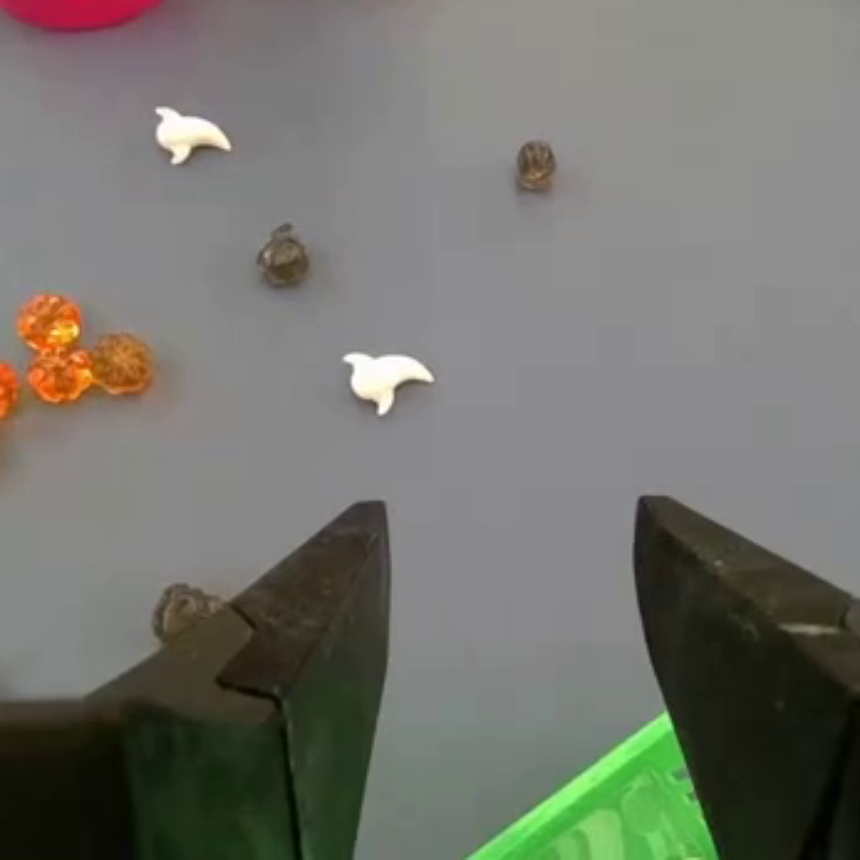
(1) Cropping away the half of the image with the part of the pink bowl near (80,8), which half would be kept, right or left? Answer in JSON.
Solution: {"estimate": "right"}
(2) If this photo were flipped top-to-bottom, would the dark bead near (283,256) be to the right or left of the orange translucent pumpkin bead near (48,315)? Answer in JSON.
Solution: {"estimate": "right"}
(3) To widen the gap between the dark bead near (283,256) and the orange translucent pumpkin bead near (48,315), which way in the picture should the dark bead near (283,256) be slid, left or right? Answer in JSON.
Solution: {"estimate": "right"}
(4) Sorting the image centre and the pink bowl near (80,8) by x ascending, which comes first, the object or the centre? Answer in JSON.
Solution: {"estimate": "the object"}
